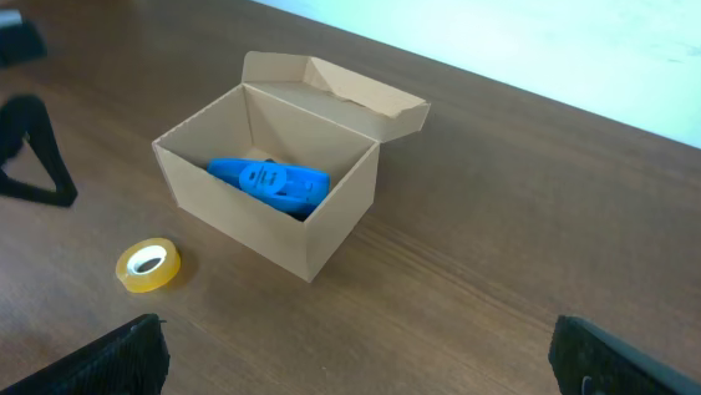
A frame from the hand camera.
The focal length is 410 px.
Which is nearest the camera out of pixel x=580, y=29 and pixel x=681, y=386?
Pixel x=681, y=386
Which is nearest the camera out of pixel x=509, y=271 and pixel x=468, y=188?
Pixel x=509, y=271
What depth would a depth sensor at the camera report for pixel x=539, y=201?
About 51.4 cm
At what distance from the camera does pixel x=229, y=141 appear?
About 51.1 cm
